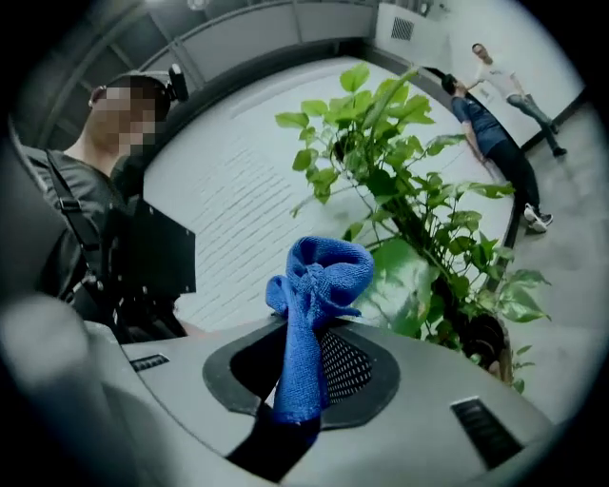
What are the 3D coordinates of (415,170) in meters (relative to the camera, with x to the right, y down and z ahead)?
(0.825, -0.542, 0.856)

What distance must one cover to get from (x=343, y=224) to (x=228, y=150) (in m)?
1.180

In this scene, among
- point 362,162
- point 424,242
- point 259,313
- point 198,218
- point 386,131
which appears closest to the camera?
point 362,162

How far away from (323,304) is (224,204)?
1.130 meters

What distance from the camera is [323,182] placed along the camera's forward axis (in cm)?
69.9

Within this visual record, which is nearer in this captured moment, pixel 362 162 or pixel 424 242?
pixel 362 162

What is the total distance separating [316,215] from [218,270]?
0.755 meters

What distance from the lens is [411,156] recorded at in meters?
0.533

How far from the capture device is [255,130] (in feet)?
3.521

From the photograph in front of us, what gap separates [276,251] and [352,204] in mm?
559

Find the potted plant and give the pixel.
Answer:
(420, 209)

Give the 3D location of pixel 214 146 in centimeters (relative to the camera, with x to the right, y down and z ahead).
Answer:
(-88.1, -94.5, 110.7)

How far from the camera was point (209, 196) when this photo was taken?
1.001 m

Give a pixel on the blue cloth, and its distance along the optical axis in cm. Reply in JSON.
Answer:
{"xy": [309, 313], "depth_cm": 8.5}

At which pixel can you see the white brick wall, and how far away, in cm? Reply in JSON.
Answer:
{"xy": [237, 199], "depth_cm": 96.4}

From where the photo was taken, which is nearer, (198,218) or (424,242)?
(424,242)

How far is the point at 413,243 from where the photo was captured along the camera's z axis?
0.427 metres

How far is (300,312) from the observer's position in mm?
86

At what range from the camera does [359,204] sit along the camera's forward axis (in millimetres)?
863

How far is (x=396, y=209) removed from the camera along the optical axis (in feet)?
1.513
